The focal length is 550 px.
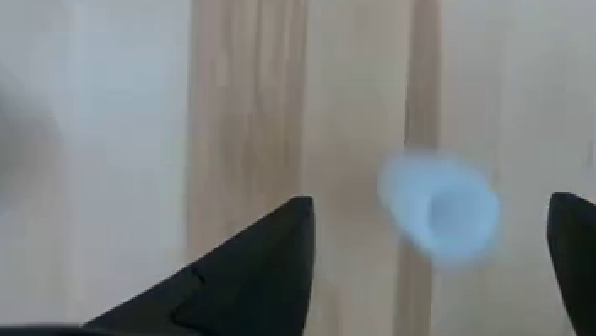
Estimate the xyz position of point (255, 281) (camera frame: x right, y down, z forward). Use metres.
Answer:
(-0.005, 0.015, 0.074)

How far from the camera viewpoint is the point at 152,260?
0.237 meters

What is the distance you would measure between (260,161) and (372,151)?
0.047 metres

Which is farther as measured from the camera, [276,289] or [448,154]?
[448,154]

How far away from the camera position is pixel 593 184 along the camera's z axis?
241 mm

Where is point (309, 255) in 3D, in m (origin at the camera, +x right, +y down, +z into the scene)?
(0.002, 0.016, 0.102)

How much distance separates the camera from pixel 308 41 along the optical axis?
226 mm

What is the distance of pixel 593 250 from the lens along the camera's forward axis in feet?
0.268

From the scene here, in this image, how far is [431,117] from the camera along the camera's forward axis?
0.764ft

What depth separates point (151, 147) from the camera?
0.755 feet

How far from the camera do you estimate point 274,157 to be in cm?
23.3

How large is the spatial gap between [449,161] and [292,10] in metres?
0.094

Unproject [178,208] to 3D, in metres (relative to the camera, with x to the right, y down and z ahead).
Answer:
(-0.048, 0.016, 0.234)

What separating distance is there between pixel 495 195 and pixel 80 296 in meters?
0.179

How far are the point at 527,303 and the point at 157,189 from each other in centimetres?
17.2

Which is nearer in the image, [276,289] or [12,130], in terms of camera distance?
[276,289]

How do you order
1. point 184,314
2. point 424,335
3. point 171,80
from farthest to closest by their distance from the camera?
1. point 424,335
2. point 171,80
3. point 184,314

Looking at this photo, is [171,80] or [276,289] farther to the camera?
[171,80]

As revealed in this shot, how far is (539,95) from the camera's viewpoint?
0.234 m

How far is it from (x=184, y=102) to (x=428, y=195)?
110 millimetres

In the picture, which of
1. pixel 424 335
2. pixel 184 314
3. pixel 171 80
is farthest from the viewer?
pixel 424 335

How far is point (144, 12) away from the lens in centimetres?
22.2
